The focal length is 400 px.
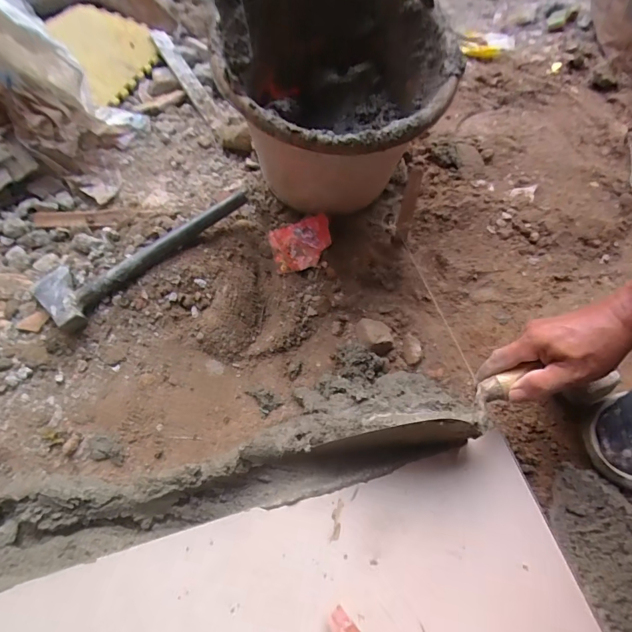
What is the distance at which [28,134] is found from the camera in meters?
0.570

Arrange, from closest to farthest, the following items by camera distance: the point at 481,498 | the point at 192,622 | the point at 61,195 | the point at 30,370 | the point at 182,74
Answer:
1. the point at 192,622
2. the point at 481,498
3. the point at 30,370
4. the point at 61,195
5. the point at 182,74

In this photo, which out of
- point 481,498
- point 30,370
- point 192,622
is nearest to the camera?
point 192,622

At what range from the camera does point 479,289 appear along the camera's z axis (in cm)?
53.8

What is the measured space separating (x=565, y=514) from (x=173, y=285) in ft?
1.635

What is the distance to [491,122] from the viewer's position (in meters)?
0.642

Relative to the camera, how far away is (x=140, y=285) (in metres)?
0.500

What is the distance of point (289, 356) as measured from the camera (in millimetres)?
501

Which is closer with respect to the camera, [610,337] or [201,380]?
[610,337]

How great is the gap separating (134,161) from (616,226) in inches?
29.06

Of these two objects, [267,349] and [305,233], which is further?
[305,233]

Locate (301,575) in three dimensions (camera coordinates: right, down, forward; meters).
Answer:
(-0.013, 0.230, 0.356)

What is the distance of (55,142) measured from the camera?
594 mm

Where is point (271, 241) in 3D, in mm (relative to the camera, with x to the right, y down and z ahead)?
(-61, -102, 553)

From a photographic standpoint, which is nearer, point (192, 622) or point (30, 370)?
point (192, 622)

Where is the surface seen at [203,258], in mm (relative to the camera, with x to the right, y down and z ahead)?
(-145, -74, 519)

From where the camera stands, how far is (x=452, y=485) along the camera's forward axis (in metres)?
0.387

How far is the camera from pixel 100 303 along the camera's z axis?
495 millimetres

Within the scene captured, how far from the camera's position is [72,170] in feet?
1.990

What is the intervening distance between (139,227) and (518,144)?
0.571 m

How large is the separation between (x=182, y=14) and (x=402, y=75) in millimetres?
734

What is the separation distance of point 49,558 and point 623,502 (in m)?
0.556

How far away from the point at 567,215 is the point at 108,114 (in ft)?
2.495
